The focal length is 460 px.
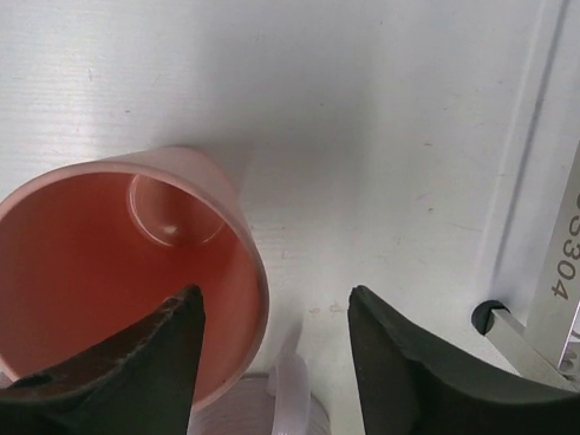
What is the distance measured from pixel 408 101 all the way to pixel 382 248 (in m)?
0.085

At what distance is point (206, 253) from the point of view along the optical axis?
0.836 feet

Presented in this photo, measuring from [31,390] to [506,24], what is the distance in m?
0.265

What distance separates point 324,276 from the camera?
27.6cm

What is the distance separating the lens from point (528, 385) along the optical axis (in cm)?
7.2

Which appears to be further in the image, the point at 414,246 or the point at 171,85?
the point at 414,246

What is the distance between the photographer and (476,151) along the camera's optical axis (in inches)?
10.32

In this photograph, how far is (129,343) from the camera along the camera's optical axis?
93mm

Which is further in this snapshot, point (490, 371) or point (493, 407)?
point (490, 371)

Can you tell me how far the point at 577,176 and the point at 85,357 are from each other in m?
0.221

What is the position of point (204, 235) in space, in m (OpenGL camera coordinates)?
(-0.048, -0.011, -0.261)

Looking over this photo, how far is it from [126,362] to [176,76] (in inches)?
7.31

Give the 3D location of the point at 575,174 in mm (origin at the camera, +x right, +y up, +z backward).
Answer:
(134, 20, -217)

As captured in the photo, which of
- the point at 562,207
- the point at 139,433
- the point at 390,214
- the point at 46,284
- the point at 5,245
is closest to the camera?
the point at 139,433

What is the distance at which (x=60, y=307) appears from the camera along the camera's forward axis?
0.535 feet

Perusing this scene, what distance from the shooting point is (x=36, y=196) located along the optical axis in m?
0.129

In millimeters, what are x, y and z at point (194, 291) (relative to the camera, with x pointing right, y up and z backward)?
(-27, -21, -130)

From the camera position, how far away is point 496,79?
252 mm

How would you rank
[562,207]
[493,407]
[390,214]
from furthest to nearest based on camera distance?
[390,214] > [562,207] > [493,407]

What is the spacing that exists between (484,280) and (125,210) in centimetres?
21.8

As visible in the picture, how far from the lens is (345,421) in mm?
308

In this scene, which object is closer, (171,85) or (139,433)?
(139,433)

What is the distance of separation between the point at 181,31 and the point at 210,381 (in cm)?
17.0
